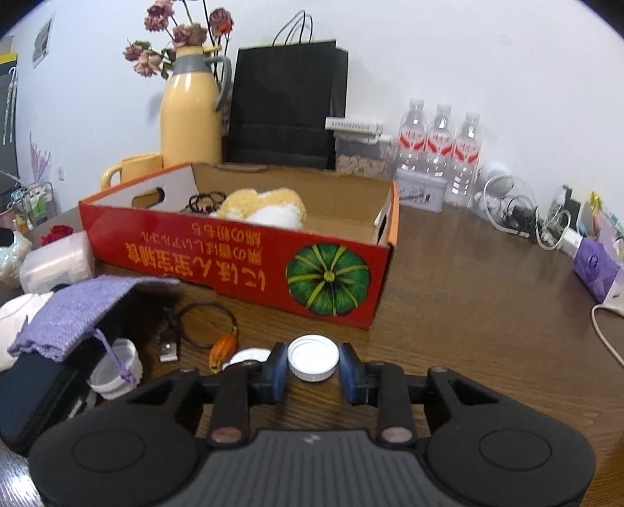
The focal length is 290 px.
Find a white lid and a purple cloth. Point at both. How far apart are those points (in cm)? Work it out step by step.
White lid: at (312, 354), depth ≈ 14.7 cm
Purple cloth: at (68, 319), depth ≈ 12.2 cm
Gap in the image plane ≈ 14.2 cm
Depth gap = 14.7 - 12.2 = 2.5 cm
Distance = √(gap in the image plane² + depth gap²) = √(14.2² + 2.5²) = 14.4 cm
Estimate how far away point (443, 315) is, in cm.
23.8
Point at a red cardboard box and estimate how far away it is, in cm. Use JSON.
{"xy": [326, 270], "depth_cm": 19.3}
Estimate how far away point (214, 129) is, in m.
0.52
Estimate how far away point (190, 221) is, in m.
0.20
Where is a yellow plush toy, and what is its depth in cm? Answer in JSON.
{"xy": [278, 208], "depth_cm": 27.7}
